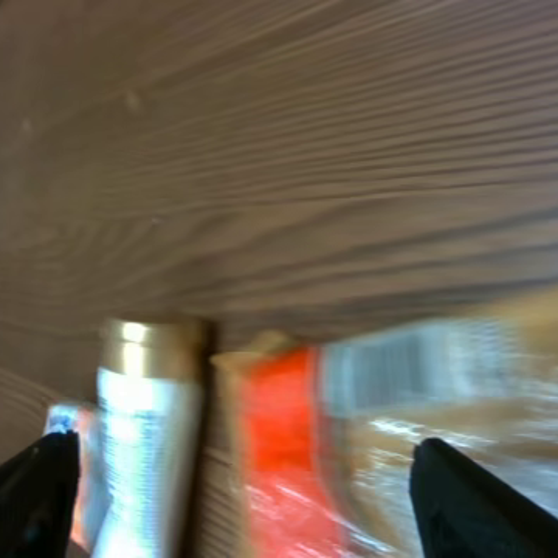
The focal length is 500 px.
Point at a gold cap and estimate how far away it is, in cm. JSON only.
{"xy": [152, 343], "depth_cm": 23.8}
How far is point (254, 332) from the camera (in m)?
0.24
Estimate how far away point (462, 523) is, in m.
0.07
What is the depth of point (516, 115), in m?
0.17
